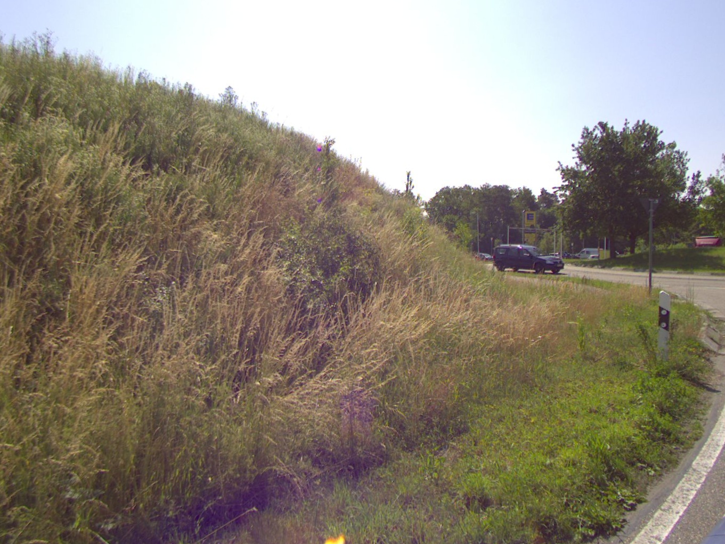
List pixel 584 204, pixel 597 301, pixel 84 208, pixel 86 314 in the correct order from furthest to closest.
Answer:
1. pixel 584 204
2. pixel 597 301
3. pixel 84 208
4. pixel 86 314

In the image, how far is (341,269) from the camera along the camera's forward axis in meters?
7.46

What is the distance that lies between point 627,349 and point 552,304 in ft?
8.39

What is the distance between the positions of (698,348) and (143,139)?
28.3 feet

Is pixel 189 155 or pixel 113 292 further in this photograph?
pixel 189 155

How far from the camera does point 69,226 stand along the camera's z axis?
4.95m

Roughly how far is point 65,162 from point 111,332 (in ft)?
9.59

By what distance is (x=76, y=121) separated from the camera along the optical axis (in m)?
6.81

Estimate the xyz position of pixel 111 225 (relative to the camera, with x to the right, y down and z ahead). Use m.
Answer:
(-2.82, -0.50, 5.68)

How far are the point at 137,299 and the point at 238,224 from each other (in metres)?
2.41

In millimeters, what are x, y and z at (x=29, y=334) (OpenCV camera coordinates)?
(-2771, 503, 4194)

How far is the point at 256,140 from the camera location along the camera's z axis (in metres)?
10.9

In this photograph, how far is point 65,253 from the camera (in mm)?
4937

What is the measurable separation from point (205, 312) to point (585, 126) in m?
40.6

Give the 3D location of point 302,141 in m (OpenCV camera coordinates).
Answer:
(-1.65, -3.40, 14.19)

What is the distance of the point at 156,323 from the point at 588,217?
1545 inches

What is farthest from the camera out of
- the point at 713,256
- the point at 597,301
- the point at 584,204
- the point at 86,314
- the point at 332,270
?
the point at 584,204

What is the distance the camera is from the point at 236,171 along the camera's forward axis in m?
9.68

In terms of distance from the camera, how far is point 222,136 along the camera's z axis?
8826mm

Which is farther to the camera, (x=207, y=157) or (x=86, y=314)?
(x=207, y=157)

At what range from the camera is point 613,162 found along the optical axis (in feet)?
126

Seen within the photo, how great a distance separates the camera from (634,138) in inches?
1601

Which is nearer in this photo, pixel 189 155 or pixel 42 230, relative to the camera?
pixel 42 230
